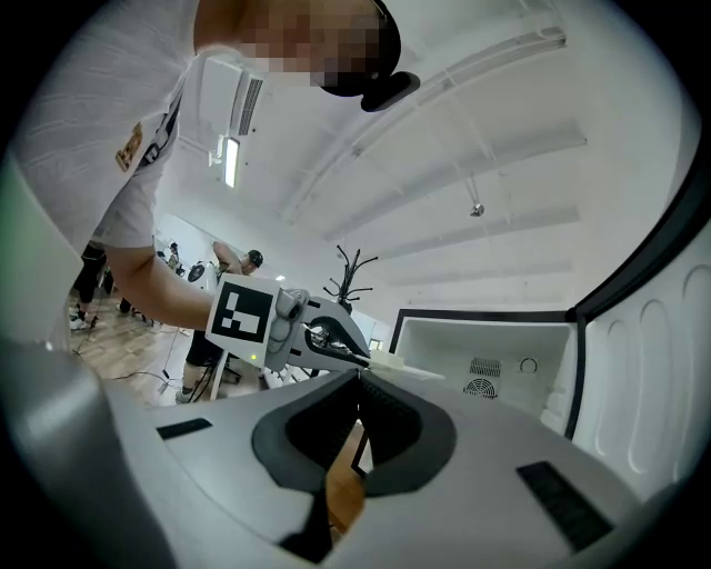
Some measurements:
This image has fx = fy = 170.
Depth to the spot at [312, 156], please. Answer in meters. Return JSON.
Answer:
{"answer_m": 2.25}
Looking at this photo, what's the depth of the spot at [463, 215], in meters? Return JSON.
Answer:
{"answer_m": 2.47}
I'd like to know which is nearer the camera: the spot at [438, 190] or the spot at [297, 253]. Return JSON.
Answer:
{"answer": "spot at [438, 190]"}
